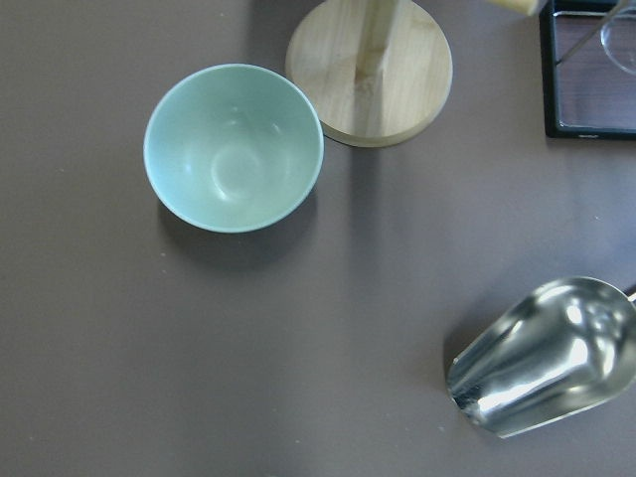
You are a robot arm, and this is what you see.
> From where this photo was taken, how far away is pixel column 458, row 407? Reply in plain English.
Pixel column 458, row 407 lies at roughly 373 mm from the camera.
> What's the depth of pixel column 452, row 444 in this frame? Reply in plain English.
The z-distance from the camera to pixel column 452, row 444 is 368 mm.
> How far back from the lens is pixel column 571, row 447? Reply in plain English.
The depth at pixel column 571, row 447 is 369 mm.
